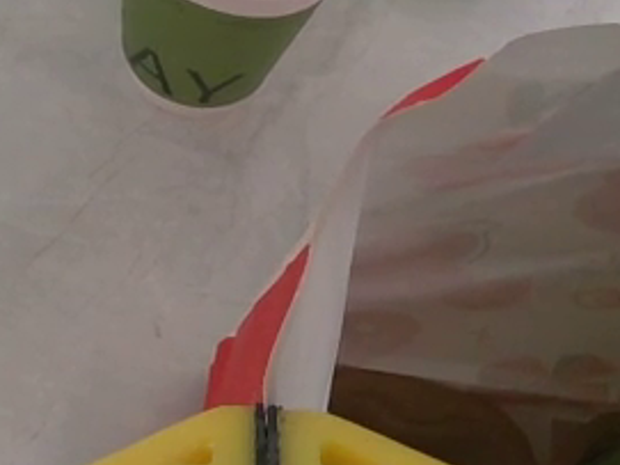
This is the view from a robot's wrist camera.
[request] The point at (573, 8) is how far from the camera?
A) 479 mm
B) 678 mm
[reply] A
[request] depth of the point at (277, 127)
A) 399 mm
B) 864 mm
C) 85 mm
D) 185 mm
[reply] A
[request] Estimate the distance between the camera and the point at (122, 276).
A) 1567 mm
B) 745 mm
C) 355 mm
[reply] C
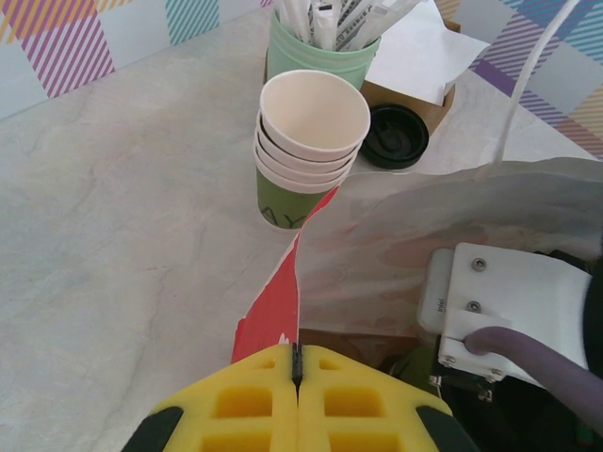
[request] The point at (278, 24) is how far from the camera?
A) 199 mm
B) 553 mm
C) 332 mm
[reply] C
[request] depth of the point at (61, 376)
A) 88 mm
B) 307 mm
C) 165 mm
[reply] B
[request] Estimate the distance between the camera and the point at (443, 279).
A) 173 mm
B) 368 mm
C) 537 mm
D) 252 mm
[reply] A
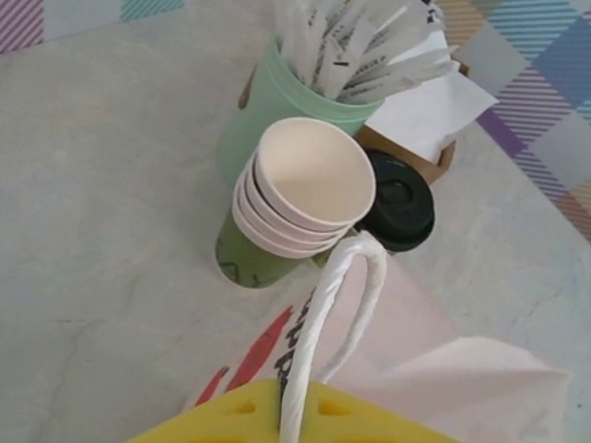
[request] The point at (105, 353) is how far from the camera?
A) 395 mm
B) 820 mm
[reply] A
[request] depth of the point at (258, 305)
A) 330 mm
B) 467 mm
[reply] B
[request] Estimate the distance between the camera and the point at (234, 172).
A) 2079 mm
B) 244 mm
C) 498 mm
D) 1018 mm
[reply] C
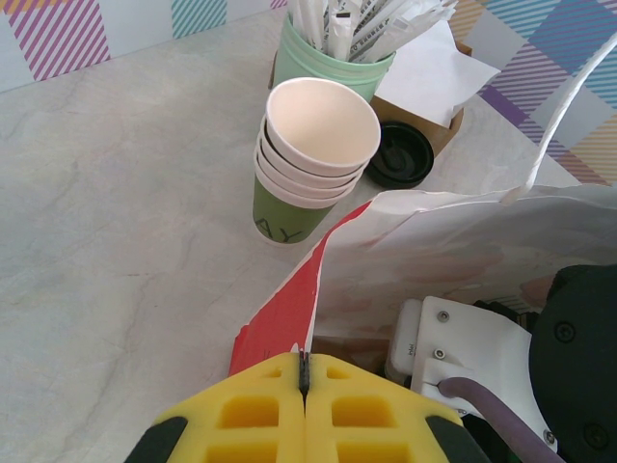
[request] The point at (36, 174) is how far from the camera?
A) 558 mm
B) 365 mm
[reply] B
[request] depth of the point at (176, 59)
A) 838 mm
B) 1445 mm
C) 486 mm
[reply] C
[request] Estimate the distance between the camera and the point at (259, 192).
A) 173 mm
B) 330 mm
C) 632 mm
[reply] B
